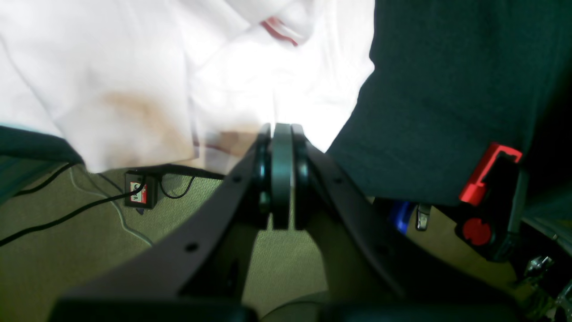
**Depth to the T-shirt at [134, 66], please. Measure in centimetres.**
12.8 cm

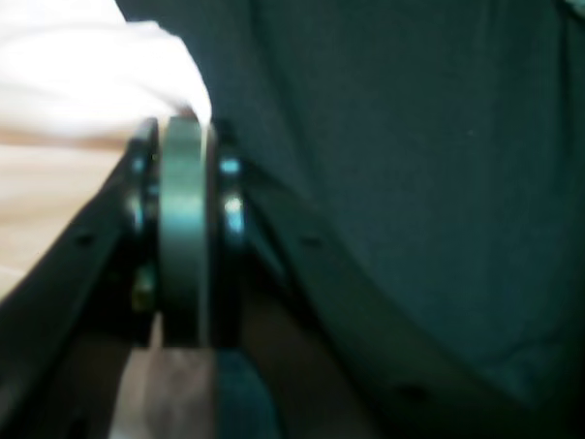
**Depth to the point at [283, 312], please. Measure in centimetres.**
8.0 cm

